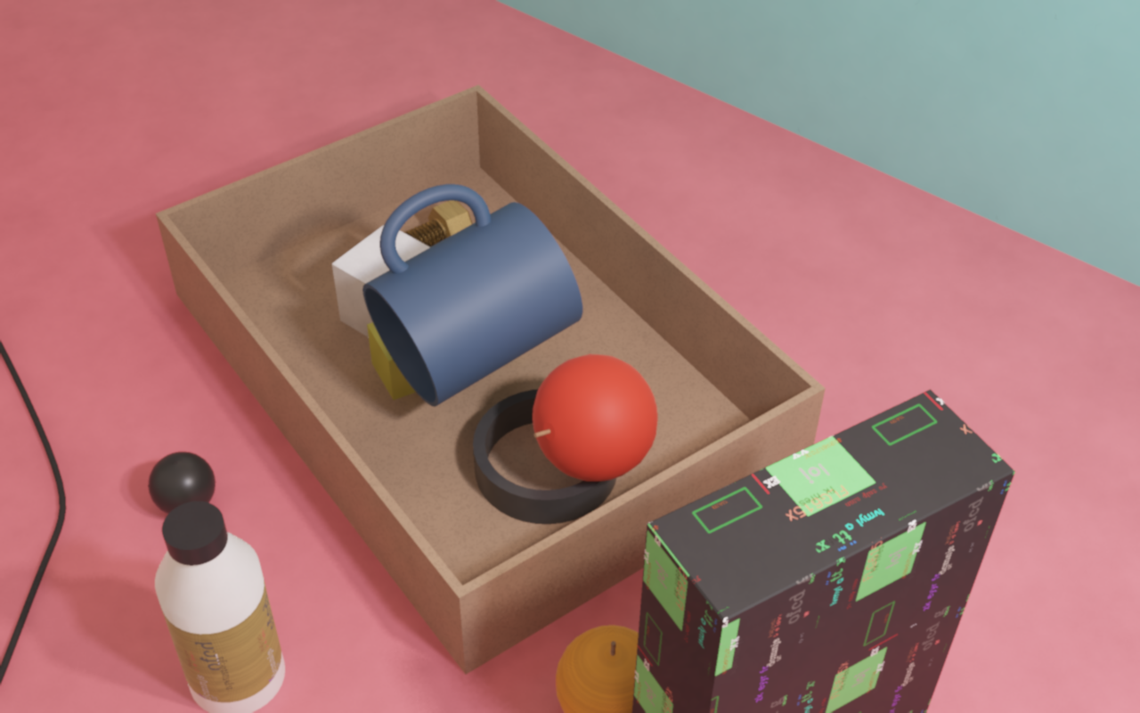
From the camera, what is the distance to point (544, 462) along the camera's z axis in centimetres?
90.0

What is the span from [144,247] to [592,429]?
421 millimetres

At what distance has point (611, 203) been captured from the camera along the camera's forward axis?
38.04 inches

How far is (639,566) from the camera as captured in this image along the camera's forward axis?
84.2cm

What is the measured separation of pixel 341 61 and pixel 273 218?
0.253 meters

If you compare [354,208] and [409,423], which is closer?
[409,423]

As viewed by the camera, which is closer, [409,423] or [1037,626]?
[1037,626]

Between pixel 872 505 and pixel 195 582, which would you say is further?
pixel 195 582

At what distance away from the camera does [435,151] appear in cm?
106.8

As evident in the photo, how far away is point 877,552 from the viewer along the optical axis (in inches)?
23.66

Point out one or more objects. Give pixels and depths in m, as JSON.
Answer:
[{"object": "mug", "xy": [469, 294], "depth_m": 0.839}]

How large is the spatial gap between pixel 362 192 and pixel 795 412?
0.387m

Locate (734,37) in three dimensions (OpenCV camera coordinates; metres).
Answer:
(0.131, -0.254, 1.129)

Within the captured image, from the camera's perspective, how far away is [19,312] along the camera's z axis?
3.262ft

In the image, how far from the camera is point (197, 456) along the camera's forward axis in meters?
0.860

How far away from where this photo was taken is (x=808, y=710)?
0.677 m

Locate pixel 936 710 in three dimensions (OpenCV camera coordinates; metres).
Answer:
(0.203, 0.196, 0.782)

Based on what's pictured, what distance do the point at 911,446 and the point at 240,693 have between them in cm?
38.1
